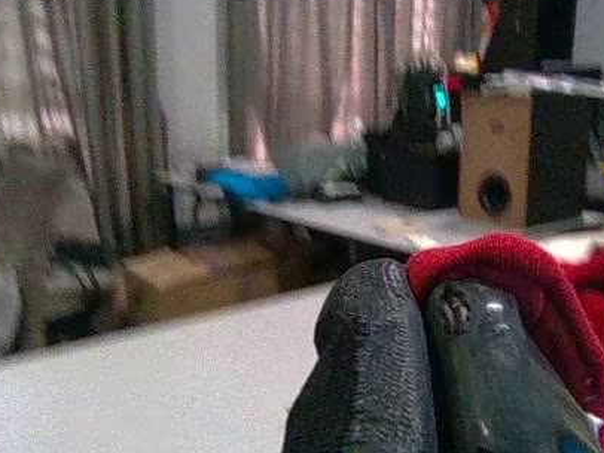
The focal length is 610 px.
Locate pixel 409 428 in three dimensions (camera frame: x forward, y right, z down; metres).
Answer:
(0.058, 0.011, 0.020)

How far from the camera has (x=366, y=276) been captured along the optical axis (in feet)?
0.29

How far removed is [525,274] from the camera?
8.5 centimetres

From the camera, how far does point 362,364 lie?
6.5 centimetres

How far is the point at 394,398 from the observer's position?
0.06 metres

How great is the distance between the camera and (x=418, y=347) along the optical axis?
0.232 feet

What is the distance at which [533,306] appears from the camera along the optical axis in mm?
85

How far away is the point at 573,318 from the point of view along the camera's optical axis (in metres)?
0.09

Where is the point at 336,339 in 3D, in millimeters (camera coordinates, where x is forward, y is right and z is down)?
(73, 4, 14)

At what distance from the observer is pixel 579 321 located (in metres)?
0.09

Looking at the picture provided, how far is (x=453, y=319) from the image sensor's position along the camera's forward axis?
0.253 ft

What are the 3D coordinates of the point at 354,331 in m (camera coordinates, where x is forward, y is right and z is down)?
(0.072, 0.006, 0.013)
